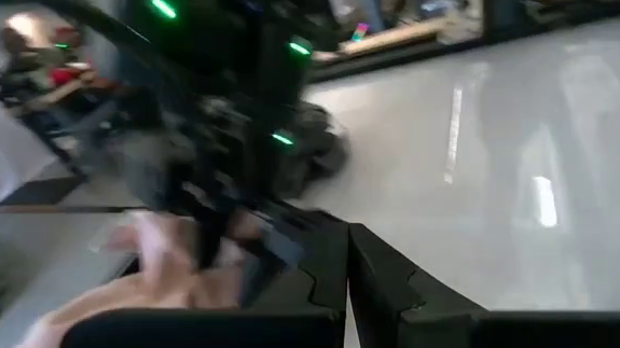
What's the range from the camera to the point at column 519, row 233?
24.0 centimeters.

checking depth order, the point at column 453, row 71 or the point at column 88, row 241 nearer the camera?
The point at column 453, row 71.

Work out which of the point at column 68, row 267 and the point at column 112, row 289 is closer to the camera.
The point at column 112, row 289.

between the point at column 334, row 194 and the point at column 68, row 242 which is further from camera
The point at column 68, row 242.

